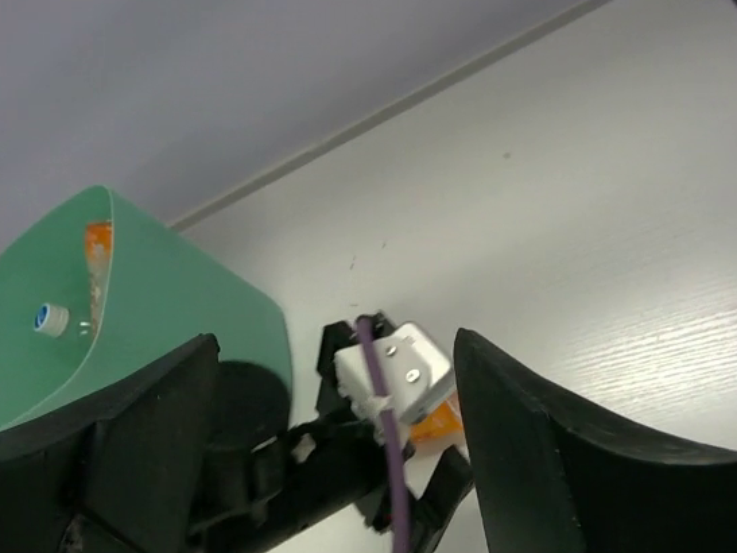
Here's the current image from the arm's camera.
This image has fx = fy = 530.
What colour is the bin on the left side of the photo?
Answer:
The bin is green.
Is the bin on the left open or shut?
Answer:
Open
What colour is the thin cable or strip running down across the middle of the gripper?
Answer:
It is purple.
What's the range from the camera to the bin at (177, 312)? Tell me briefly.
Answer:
Depth: 457 millimeters.
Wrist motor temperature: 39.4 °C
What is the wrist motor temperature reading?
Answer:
39.4 °C
